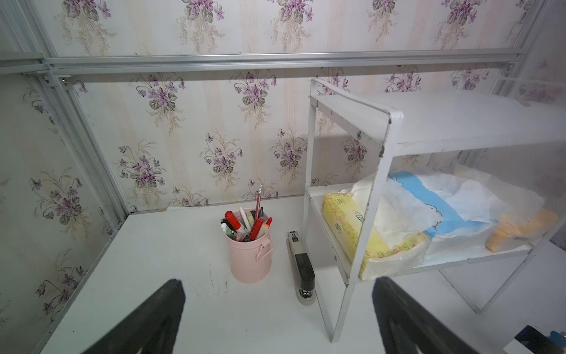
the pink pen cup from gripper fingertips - 30.2 centimeters
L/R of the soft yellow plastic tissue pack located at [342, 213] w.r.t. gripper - right
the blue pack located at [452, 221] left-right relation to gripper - right
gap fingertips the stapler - 31.7 centimeters
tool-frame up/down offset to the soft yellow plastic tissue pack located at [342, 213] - 8.7 centimeters down
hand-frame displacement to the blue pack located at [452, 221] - 22.3 centimeters right, 7.8 centimeters down, 13.9 centimeters forward
